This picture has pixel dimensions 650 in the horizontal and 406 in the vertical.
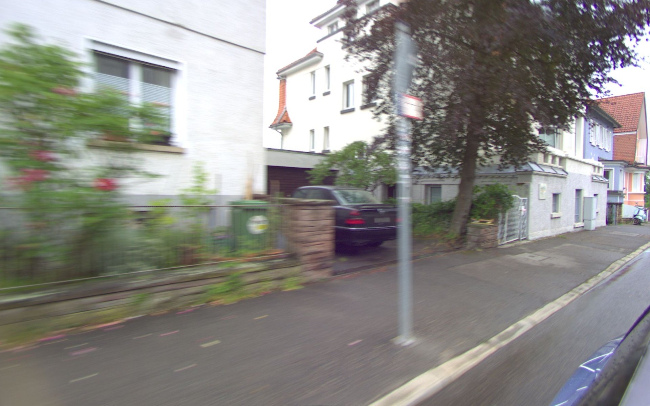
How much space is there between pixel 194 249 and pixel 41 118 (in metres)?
2.17

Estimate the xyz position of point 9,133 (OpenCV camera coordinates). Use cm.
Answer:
(-345, -71, 373)

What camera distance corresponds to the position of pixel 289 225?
5.04 metres

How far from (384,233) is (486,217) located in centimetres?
339

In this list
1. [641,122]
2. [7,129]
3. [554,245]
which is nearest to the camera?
[7,129]

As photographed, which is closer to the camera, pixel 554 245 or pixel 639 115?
pixel 554 245

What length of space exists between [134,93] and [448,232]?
7987mm

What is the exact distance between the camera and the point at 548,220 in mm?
11402

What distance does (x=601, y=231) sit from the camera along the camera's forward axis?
1366 cm

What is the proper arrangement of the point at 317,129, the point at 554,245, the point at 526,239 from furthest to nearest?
the point at 317,129 > the point at 526,239 > the point at 554,245

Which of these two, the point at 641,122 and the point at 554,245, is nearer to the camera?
the point at 554,245

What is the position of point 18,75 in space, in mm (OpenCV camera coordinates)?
(-2937, -1153, 3262)

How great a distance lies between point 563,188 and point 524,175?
3.09 meters

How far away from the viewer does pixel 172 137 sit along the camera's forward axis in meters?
6.51

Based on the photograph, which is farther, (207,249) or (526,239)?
(526,239)

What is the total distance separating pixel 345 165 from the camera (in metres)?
12.0

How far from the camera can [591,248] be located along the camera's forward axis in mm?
9334

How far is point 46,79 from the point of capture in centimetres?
355

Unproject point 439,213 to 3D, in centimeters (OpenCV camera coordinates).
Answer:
(359, 42, 1014)

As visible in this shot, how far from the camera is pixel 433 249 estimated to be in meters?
7.83

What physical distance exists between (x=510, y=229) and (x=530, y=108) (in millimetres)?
5487

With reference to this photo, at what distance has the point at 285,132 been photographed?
2122 centimetres

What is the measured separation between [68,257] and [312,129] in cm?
1684
